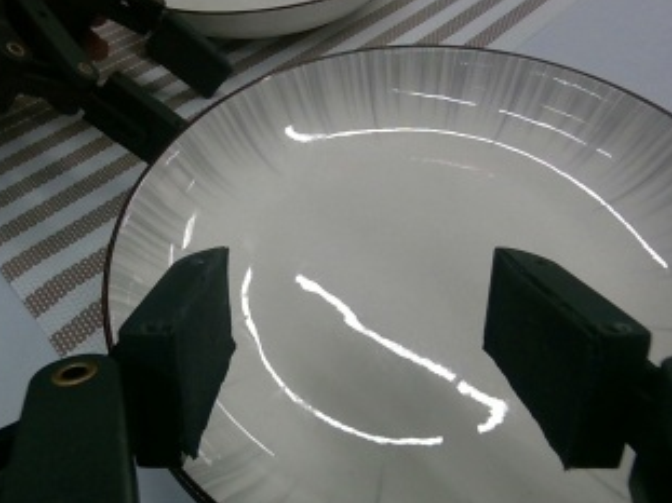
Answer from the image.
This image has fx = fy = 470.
Question: Let me know the depth of the point at (230, 486).
a. 19.7cm
b. 9.6cm
Answer: b. 9.6cm

Question: For this image, is the point at (236, 422) less than 30cm away from the camera?
a. No
b. Yes
Answer: b. Yes

Question: How much distance separates the camera from the point at (158, 39)?
a. 22.1cm
b. 31.9cm
Answer: a. 22.1cm

Question: Is the point at (148, 413) nearer the camera than the point at (281, 137), or is it the reverse?
a. the point at (148, 413)
b. the point at (281, 137)
Answer: a. the point at (148, 413)

Question: Say the depth of the point at (420, 439).
a. 19.7cm
b. 32.2cm
c. 12.1cm
d. 7.4cm
Answer: c. 12.1cm

Question: depth from camera for the point at (387, 467)
a. 11.5cm
b. 20.5cm
Answer: a. 11.5cm

